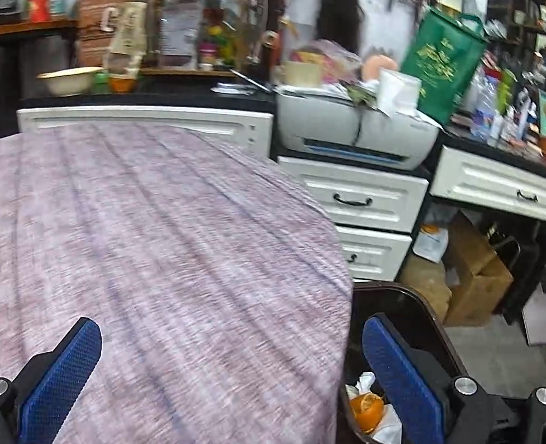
Measured from the camera, the farther of point [20, 186] and point [310, 344] is point [20, 186].
The segment joining point [303, 120] and point [20, 186] has a length of 0.608 m.
Looking through the camera, point [464, 244] is about 1.143 m away.
